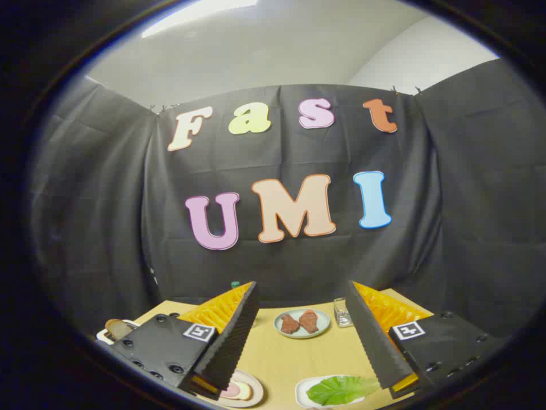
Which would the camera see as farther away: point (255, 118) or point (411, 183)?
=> point (255, 118)
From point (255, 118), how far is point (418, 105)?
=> about 104.1 cm
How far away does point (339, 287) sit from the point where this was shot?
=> about 79.5 cm
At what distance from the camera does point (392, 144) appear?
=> about 81.5 cm
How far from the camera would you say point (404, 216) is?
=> about 75.0 cm
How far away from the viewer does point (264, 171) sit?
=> about 89.9 cm
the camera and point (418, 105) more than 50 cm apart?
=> yes
